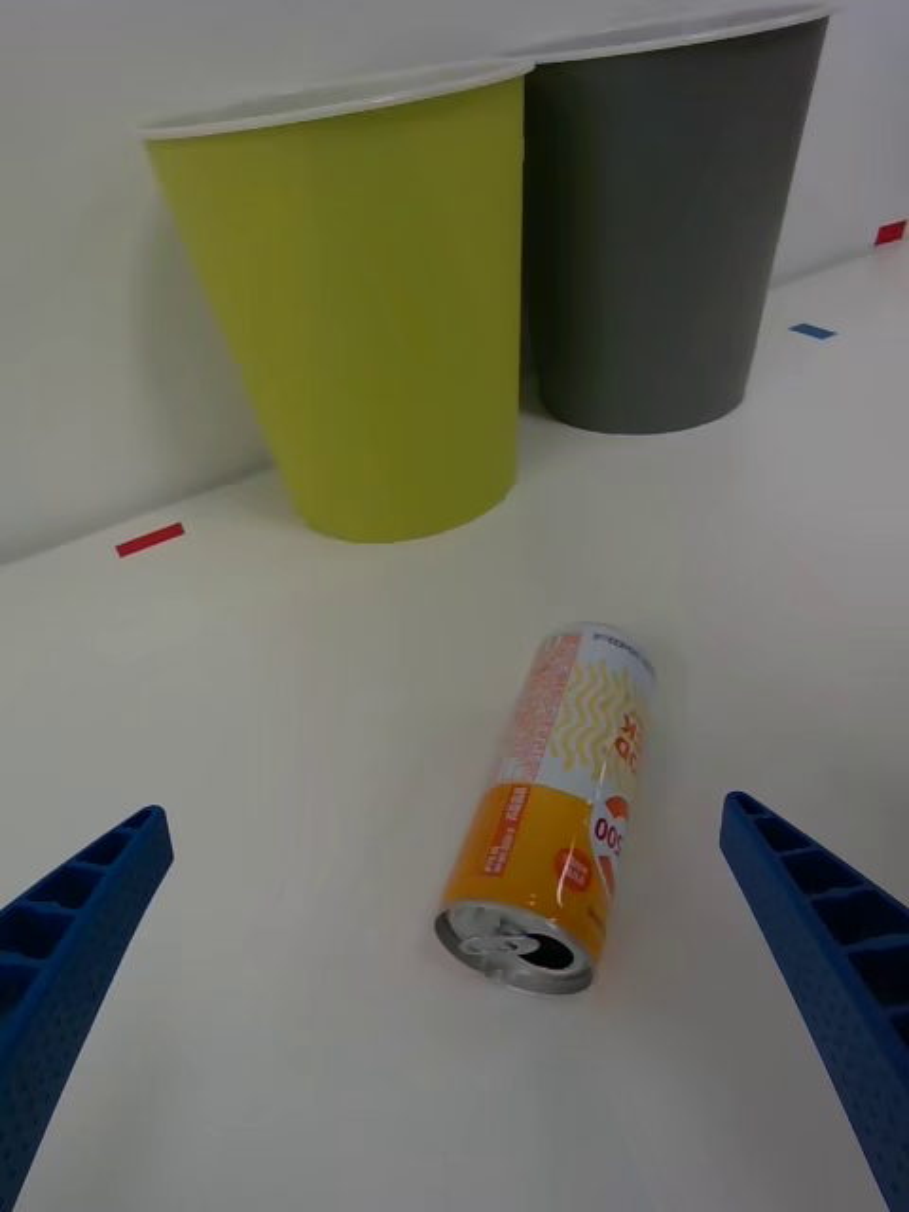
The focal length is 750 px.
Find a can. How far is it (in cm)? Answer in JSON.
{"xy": [557, 805], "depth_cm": 24.2}
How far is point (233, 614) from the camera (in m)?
0.435
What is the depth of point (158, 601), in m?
0.457
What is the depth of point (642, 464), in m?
0.509
